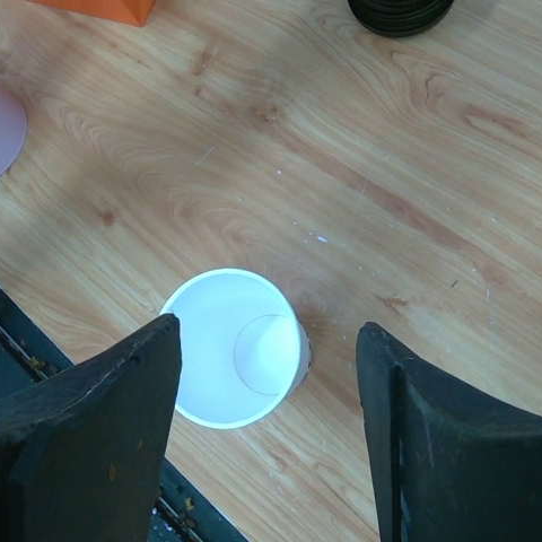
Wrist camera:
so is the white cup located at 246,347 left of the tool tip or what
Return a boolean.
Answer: True
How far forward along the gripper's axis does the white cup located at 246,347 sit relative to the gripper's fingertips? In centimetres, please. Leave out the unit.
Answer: 11.0
